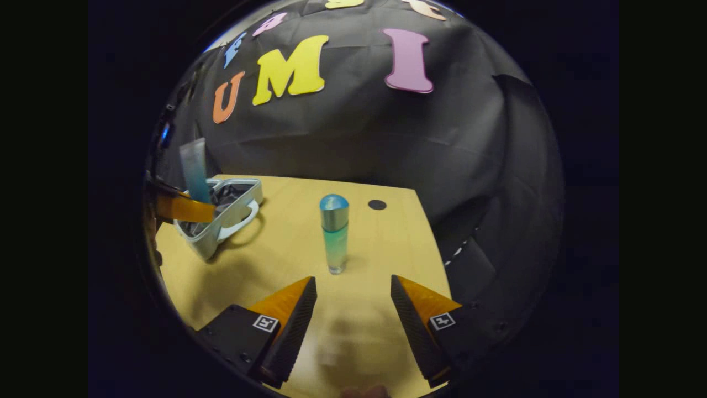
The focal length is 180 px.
From the viewpoint of this photo, the point at <423, 87> is 43.0 centimeters away.
Looking at the point at <453, 224> and the point at <273, 319>, what sits nearer the lens is the point at <273, 319>.
Behind the point at <413, 299>, at a greater camera distance, sits the point at <326, 154>, by 55.7 centimeters.
Relative to the camera, the point at <443, 97> sits at a depth of 45.1 centimeters.
From the point at <413, 299> to the point at <273, 319> it is 8.6 centimeters.
The estimated depth of the point at <383, 335> from the camera is 20.1 centimeters.
